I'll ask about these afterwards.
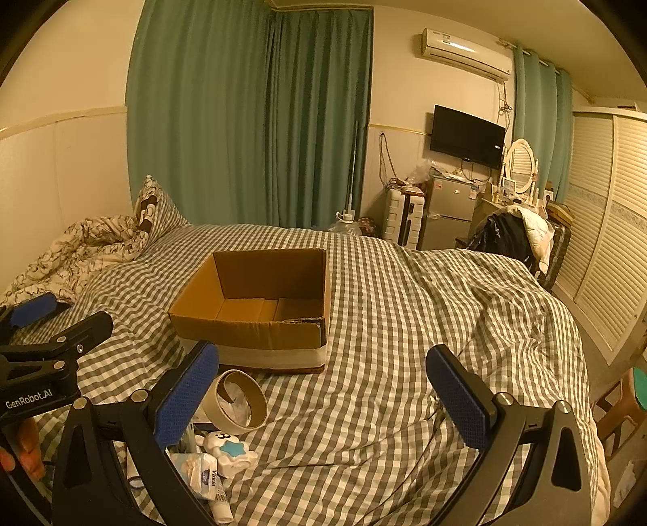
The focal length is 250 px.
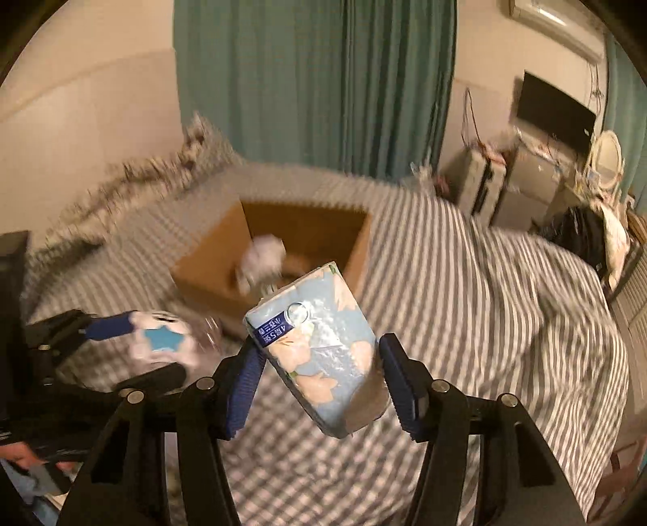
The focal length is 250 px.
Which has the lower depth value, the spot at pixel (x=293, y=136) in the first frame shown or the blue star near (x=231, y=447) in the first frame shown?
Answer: the blue star near (x=231, y=447) in the first frame shown
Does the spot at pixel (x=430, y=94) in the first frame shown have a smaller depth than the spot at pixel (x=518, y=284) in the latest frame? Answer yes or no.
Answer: no
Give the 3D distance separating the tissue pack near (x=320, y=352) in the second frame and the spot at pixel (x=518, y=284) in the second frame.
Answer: approximately 18.2 inches
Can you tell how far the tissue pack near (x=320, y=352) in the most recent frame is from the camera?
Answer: approximately 3.8 inches
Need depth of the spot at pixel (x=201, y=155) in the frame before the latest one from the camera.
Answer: approximately 47.6 inches
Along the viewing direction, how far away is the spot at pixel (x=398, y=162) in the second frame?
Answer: approximately 79.6 inches
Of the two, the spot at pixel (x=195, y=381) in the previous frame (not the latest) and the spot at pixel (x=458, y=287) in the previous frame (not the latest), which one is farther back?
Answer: the spot at pixel (x=458, y=287) in the previous frame (not the latest)
